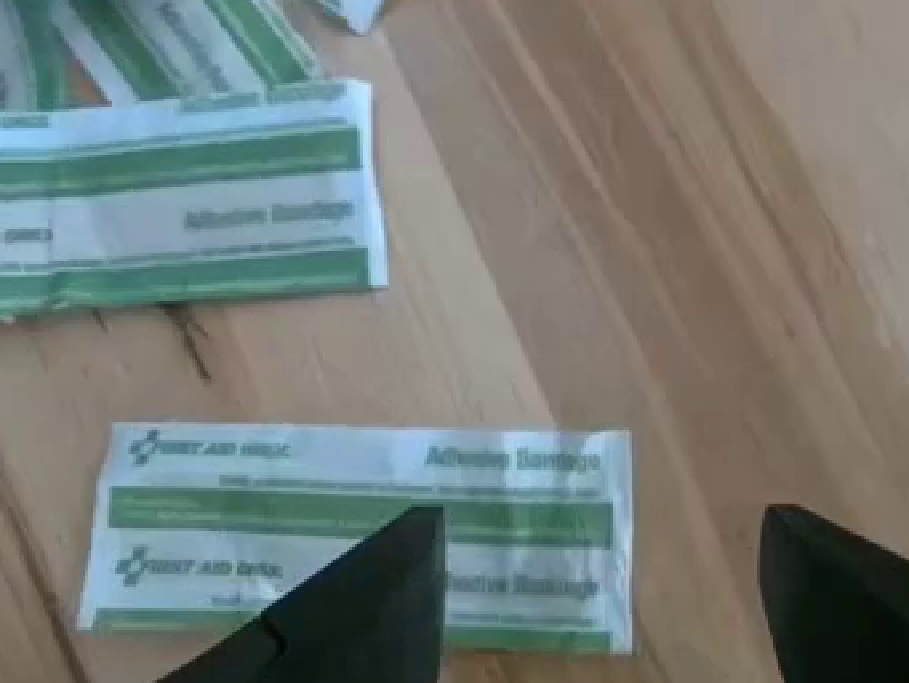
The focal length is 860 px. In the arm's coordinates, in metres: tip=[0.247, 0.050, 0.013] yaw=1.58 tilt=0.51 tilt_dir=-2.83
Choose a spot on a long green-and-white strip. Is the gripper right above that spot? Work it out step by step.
Long green-and-white strip: pixel (182, 33)
Where the gripper would land: (629, 527)
Offset right in the image ≈ -0.075 m
Offset up in the image ≈ 0.083 m
Image right, in the arm's axes = (cos(yaw), sin(yaw)) = (cos(1.58), sin(1.58)) = (-0.009, 1.000)
Image up, in the arm's axes = (-sin(yaw), cos(yaw)) = (-1.000, -0.009)
Move = offset right × image right + offset up × image up = -0.075 × (-0.009, 1.000) + 0.083 × (-1.000, -0.009) = (-0.082, -0.076) m
Target = tip + move = (0.247, 0.050) + (-0.082, -0.076) = (0.165, -0.026) m
Distance to move = √((-0.082)² + (-0.076)²) = 0.112 m
Lined up (within 0.02 m)? 0.112 ≥ 0.02, so no
